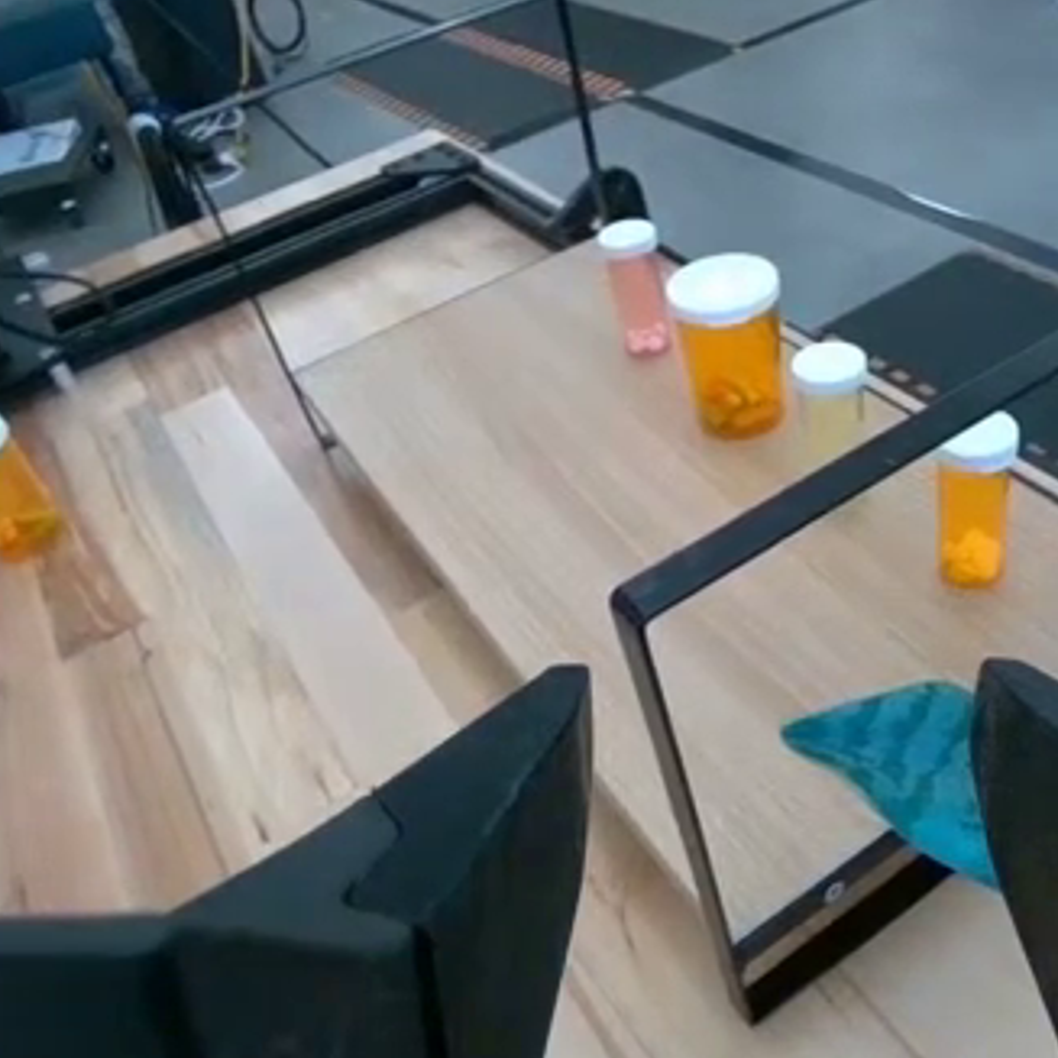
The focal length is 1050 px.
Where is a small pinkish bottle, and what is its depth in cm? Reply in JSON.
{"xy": [629, 244], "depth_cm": 47.9}
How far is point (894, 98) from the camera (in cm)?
307.7
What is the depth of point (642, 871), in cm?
35.5
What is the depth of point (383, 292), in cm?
71.0
